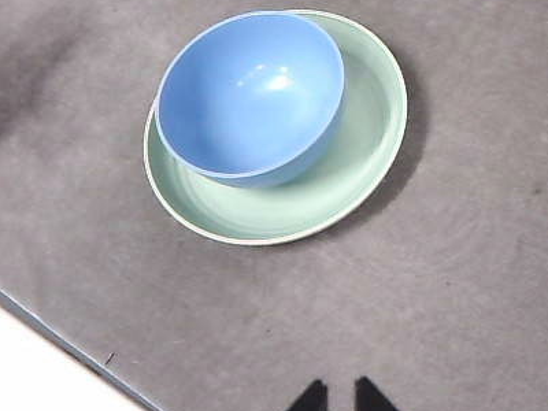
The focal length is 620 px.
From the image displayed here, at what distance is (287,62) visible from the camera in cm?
47.3

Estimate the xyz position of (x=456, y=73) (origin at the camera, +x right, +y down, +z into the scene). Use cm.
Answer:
(13.6, -9.9, 45.9)

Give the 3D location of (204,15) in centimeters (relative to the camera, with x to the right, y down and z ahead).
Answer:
(-5.9, -16.4, 56.2)

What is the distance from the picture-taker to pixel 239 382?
0.402 meters

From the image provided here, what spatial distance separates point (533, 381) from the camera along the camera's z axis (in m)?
0.348

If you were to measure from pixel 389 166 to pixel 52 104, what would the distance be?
0.309 m

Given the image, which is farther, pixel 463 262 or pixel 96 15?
pixel 96 15

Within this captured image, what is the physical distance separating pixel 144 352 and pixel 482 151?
10.78 inches

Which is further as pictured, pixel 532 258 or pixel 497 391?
pixel 532 258

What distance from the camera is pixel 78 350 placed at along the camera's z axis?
451 mm

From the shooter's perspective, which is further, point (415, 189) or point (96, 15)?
point (96, 15)

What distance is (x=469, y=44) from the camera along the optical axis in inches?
18.37

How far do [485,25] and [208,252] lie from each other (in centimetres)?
27.1

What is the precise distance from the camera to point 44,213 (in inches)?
20.26

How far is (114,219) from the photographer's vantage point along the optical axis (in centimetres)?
49.1

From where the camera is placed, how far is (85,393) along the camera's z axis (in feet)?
1.418

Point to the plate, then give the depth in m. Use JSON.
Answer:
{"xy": [362, 145], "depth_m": 0.447}

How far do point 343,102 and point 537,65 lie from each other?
0.152 metres
